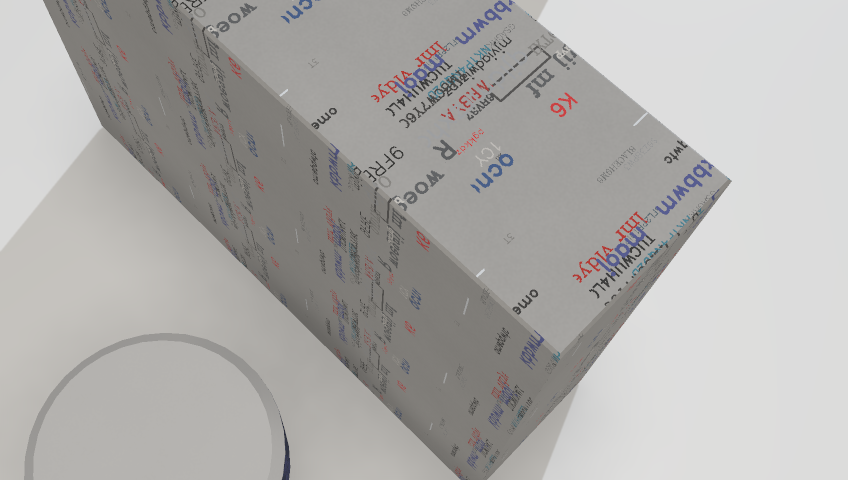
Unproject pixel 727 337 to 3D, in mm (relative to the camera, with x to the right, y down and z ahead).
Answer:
(119, 38, 398)

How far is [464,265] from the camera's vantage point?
0.217 metres

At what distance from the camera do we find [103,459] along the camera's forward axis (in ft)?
1.086

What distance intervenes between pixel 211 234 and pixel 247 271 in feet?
0.071

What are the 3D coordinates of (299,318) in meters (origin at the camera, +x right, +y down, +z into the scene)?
(-0.047, 0.030, 0.386)

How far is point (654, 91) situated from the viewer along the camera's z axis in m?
0.440

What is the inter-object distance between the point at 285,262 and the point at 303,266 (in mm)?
17

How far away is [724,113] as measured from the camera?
43.8cm

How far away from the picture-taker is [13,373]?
1.232 ft

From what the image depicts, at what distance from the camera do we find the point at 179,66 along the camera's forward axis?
0.892 feet

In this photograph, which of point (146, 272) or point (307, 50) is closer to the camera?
point (307, 50)

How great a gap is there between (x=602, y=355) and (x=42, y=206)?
8.97 inches

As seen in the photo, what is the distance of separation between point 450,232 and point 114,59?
0.156 m

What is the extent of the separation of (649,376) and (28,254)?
245 millimetres

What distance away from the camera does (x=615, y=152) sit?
0.754ft

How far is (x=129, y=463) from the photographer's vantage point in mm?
331

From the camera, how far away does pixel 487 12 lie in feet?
0.796

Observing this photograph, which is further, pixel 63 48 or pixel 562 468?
pixel 63 48

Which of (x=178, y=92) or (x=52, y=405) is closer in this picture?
(x=178, y=92)

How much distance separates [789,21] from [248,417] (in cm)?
29.9

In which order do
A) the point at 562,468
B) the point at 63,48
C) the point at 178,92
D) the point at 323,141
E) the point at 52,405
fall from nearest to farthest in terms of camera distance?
the point at 323,141 < the point at 178,92 < the point at 52,405 < the point at 562,468 < the point at 63,48

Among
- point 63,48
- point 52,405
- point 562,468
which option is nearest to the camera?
point 52,405

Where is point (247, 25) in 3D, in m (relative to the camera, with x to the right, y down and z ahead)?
(-0.041, -0.050, 0.237)
